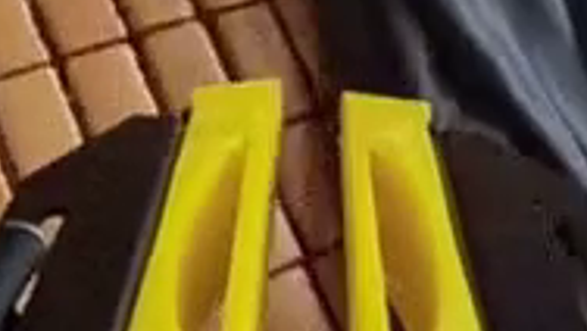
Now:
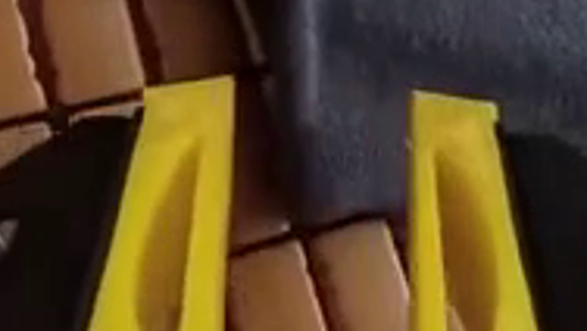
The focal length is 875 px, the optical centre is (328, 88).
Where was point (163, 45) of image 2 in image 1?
out of view
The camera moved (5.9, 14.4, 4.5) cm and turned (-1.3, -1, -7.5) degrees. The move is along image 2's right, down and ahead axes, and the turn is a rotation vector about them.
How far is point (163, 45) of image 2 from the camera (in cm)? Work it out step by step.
Match in image 1: out of view, so can't triangulate
Depth by eye ≈ 17.7 cm
